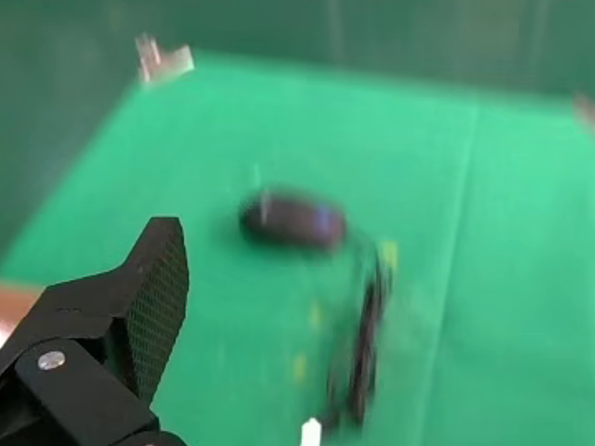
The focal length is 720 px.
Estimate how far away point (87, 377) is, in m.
0.10
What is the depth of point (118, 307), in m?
0.12
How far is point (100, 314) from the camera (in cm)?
11.9
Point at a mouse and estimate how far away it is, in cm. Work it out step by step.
Position in the image: (294, 221)
Endpoints: (240, 210), (347, 231)
Apparent span = √((347 − 240)² + (231 − 210)²) = 109 px
Physical span ≈ 10.3 cm
Distance from the camera = focal length × physical span ÷ apparent span = 720 × 10.3 ÷ 109 = 68.0 cm
